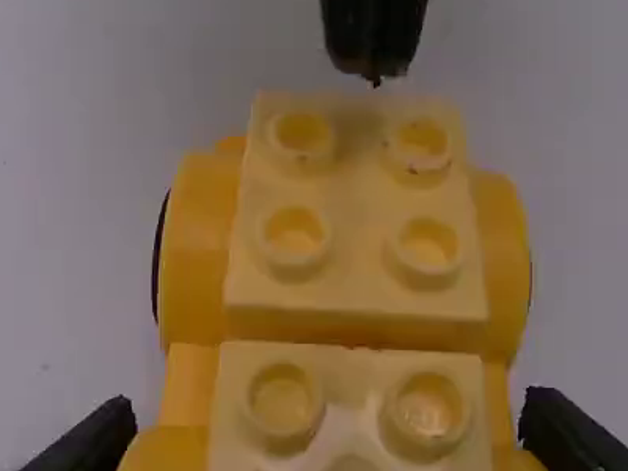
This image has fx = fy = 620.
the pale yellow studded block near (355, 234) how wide 3.1cm
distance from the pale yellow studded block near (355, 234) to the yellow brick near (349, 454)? 2.6cm
